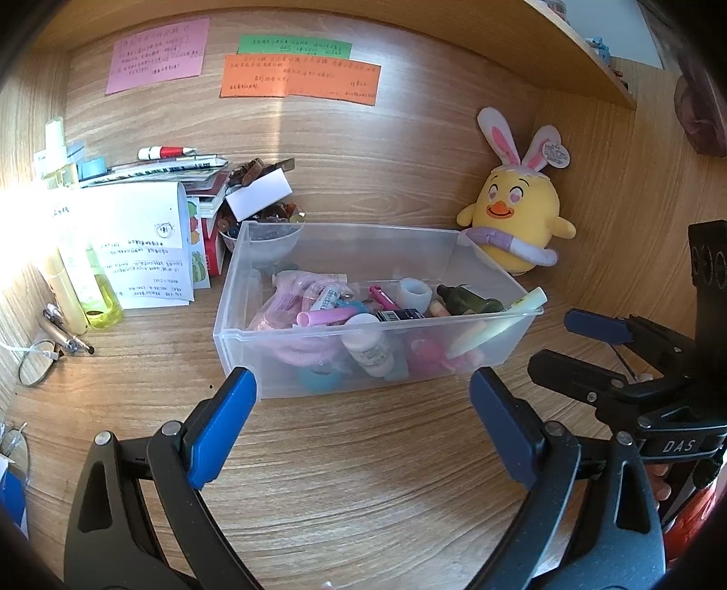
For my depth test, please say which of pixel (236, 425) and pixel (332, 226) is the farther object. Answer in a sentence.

When pixel (236, 425) and pixel (332, 226) are compared by camera distance, the farther is pixel (332, 226).

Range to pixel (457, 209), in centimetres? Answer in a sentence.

The estimated depth of pixel (457, 209) from the camera is 43.6 cm.

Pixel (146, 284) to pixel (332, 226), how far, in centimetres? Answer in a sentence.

In the real scene, pixel (146, 284) and pixel (332, 226) are separated by 20.6 cm, point to point.

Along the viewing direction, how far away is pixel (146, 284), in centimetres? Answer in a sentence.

From where the picture was taken, pixel (146, 284) is about 22.4 cm away.

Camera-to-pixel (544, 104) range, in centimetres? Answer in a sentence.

The depth of pixel (544, 104) is 34.4 cm.

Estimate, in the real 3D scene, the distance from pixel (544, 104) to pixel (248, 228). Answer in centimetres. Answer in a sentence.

The Euclidean distance from pixel (544, 104) to pixel (248, 228) measures 53.1 cm.

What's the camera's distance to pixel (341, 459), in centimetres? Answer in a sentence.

The camera is separated from pixel (341, 459) by 16.2 cm.

